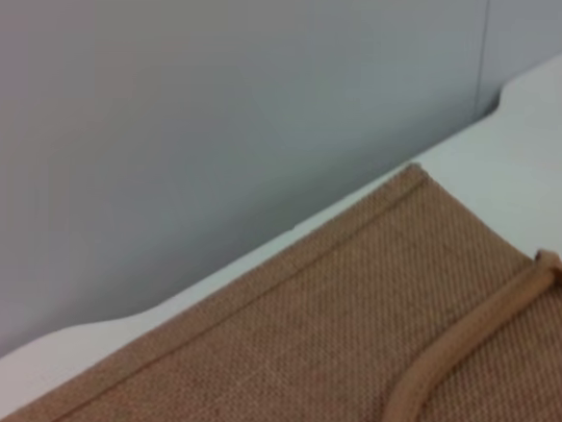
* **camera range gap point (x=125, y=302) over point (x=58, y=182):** 6 centimeters
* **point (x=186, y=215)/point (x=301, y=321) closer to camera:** point (x=301, y=321)
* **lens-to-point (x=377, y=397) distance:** 27 centimeters
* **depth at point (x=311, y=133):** 41 centimeters
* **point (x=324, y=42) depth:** 39 centimeters
